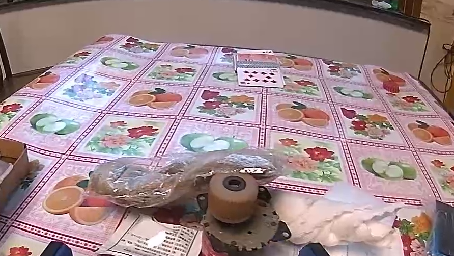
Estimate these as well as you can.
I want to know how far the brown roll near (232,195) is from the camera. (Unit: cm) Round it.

Roughly 20 cm.

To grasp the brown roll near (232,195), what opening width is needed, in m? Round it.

Approximately 0.03 m.

